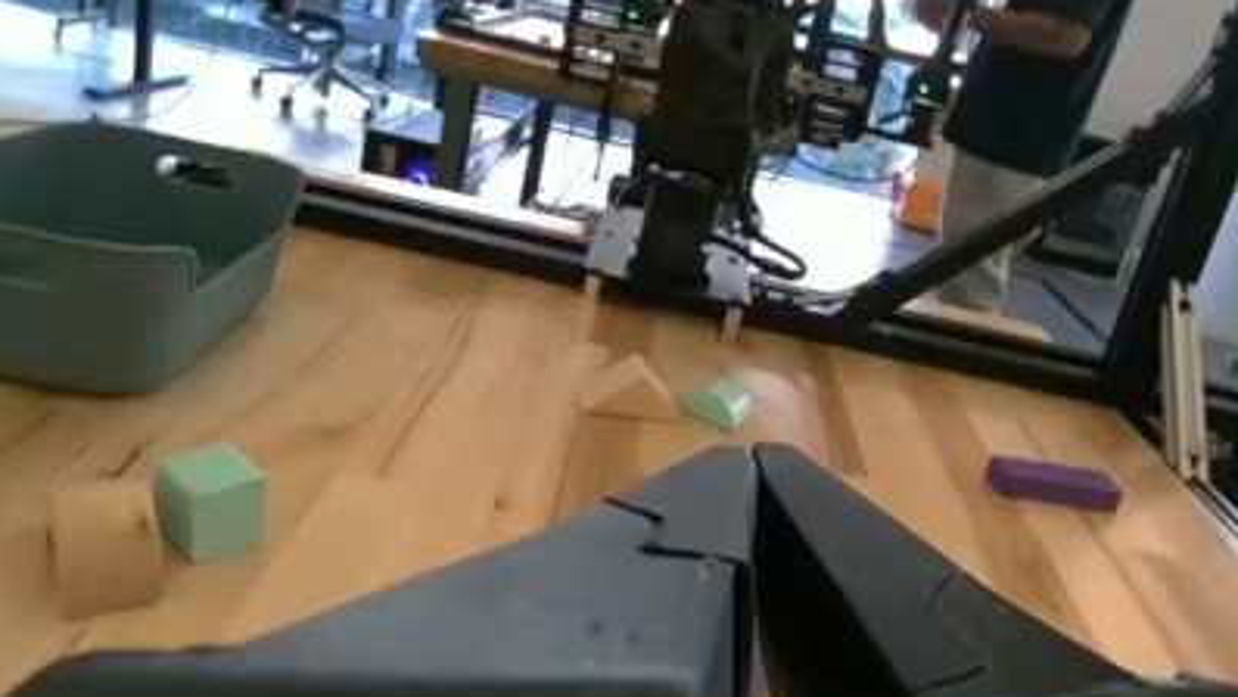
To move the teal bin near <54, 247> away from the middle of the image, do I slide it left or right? left
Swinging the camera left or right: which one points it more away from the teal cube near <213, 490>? right
